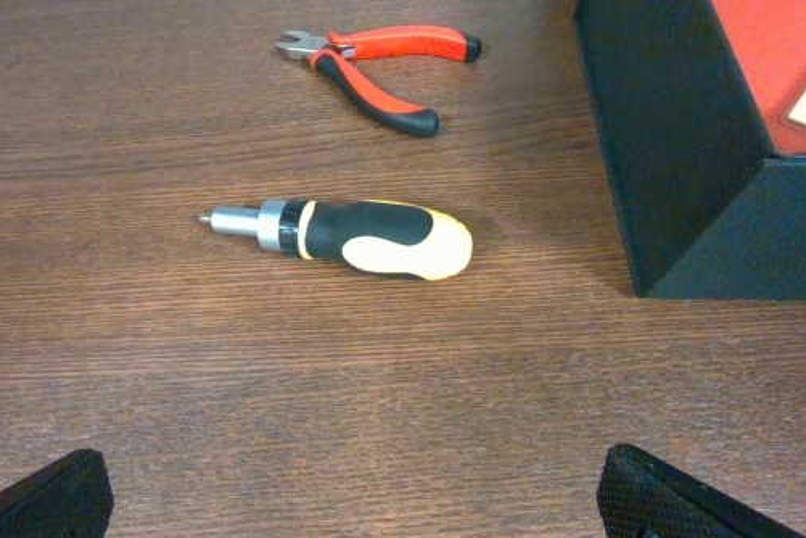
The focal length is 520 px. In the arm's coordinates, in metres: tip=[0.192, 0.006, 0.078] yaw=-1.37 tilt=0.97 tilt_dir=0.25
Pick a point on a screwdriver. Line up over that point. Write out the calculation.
Screwdriver: at (391, 239)
Going straight down, the gripper lands at: (374, 526)
Gap right in the picture ≈ 0.008 m
Gap up in the picture ≈ 0.096 m
Picture right, in the arm's axes = (cos(yaw), sin(yaw)) = (cos(-1.37), sin(-1.37)) = (0.199, -0.980)
Picture up, in the arm's axes = (-sin(yaw), cos(yaw)) = (0.980, 0.199)
Move = gap right × picture right + gap up × picture up = 0.008 × (0.199, -0.980) + 0.096 × (0.980, 0.199) = (0.096, 0.011) m
New position = tip + move = (0.192, 0.006) + (0.096, 0.011) = (0.288, 0.017) m
Distance to move = √(0.096² + 0.011²) = 0.097 m
Lined up before the move (within 0.02 m)? 0.097 ≥ 0.02, so no
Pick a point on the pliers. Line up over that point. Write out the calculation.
Pliers: at (394, 41)
Going straight down, the gripper lands at: (374, 526)
Gap right in the picture ≈ 0.013 m
Gap up in the picture ≈ 0.237 m
Picture right, in the arm's axes = (cos(yaw), sin(yaw)) = (cos(-1.37), sin(-1.37)) = (0.199, -0.980)
Picture up, in the arm's axes = (-sin(yaw), cos(yaw)) = (0.980, 0.199)
Move = gap right × picture right + gap up × picture up = 0.013 × (0.199, -0.980) + 0.237 × (0.980, 0.199) = (0.235, 0.034) m
New position = tip + move = (0.192, 0.006) + (0.235, 0.034) = (0.427, 0.040) m
Distance to move = √(0.235² + 0.034²) = 0.237 m
Lined up before the move (within 0.02 m)? 0.237 ≥ 0.02, so no
